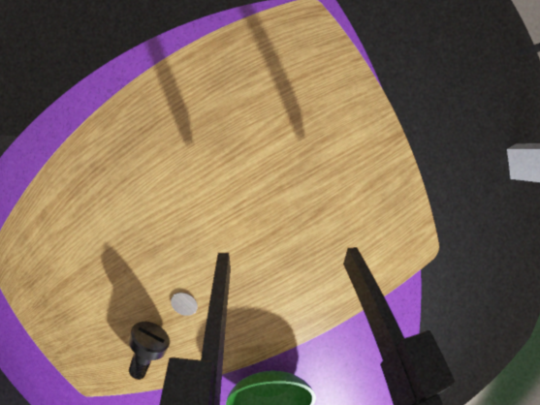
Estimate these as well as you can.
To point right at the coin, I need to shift 8 centimetres to the left and 7 centimetres down.
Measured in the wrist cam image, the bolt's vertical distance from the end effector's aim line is 8 centimetres down.
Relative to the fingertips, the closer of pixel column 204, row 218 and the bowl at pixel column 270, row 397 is pixel column 204, row 218.
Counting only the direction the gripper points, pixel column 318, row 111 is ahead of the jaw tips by 7 centimetres.
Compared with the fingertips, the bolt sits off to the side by 11 centimetres to the left.
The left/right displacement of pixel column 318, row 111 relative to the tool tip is 3 centimetres to the right.
